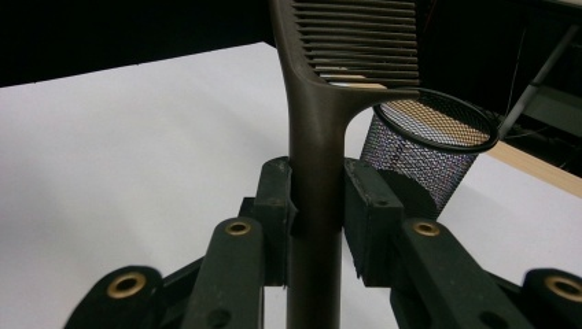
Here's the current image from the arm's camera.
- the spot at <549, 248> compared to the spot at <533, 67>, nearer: the spot at <549, 248>
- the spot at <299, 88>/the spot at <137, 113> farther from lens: the spot at <137, 113>
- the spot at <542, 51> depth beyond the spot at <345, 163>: 1.37 metres
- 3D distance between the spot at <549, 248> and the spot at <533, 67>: 1.69 metres
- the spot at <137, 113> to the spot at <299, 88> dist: 0.33 metres
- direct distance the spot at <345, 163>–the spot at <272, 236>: 0.03 metres
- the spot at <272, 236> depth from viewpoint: 0.06 metres
